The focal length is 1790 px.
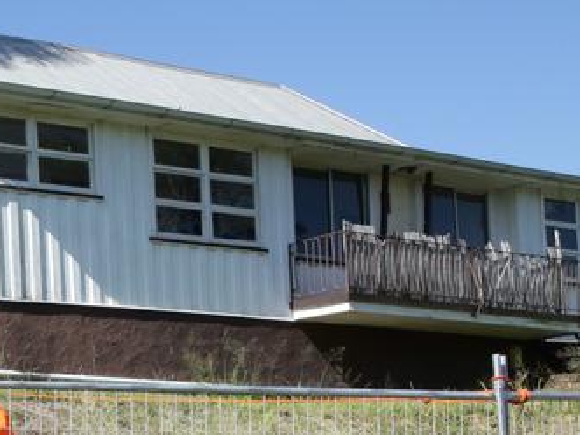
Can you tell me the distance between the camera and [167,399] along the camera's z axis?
892 centimetres

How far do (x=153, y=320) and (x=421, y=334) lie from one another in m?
4.69

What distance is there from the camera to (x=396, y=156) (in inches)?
959

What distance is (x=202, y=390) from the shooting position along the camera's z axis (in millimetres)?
8331

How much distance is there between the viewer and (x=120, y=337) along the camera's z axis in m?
20.8

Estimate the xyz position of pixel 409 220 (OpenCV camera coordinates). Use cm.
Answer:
(168, 4, 2543)

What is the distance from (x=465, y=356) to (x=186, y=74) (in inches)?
259

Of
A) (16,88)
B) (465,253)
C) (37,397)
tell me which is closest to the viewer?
(37,397)

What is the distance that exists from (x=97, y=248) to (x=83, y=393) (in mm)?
11671

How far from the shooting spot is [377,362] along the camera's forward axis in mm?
23765

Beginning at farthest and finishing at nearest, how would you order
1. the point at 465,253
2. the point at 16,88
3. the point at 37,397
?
the point at 465,253, the point at 16,88, the point at 37,397

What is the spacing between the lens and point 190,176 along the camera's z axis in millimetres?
22163

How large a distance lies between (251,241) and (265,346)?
136 cm

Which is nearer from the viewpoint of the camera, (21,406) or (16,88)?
(21,406)

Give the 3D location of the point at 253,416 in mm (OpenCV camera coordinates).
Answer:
(-192, 1036, 9374)

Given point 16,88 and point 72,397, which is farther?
point 16,88

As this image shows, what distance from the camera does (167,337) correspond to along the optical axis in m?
21.3

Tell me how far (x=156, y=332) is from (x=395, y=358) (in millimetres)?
4087

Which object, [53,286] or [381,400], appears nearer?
[381,400]

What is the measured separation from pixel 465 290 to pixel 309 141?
2.95 m

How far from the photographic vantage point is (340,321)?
75.9 ft

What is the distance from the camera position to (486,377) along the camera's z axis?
83.5ft

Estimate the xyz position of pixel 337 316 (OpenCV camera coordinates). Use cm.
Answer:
(59, 124, 2267)
